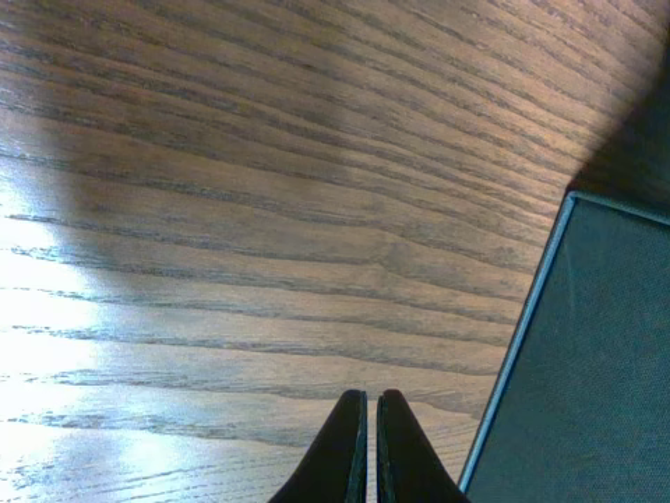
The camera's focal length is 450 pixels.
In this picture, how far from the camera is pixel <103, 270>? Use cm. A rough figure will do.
approximately 11 cm
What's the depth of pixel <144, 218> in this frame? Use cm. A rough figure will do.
approximately 11 cm
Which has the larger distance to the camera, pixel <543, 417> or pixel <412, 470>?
pixel <543, 417>
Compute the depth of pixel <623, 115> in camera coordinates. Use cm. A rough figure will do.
approximately 16 cm
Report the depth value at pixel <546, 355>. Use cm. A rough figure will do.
approximately 17 cm
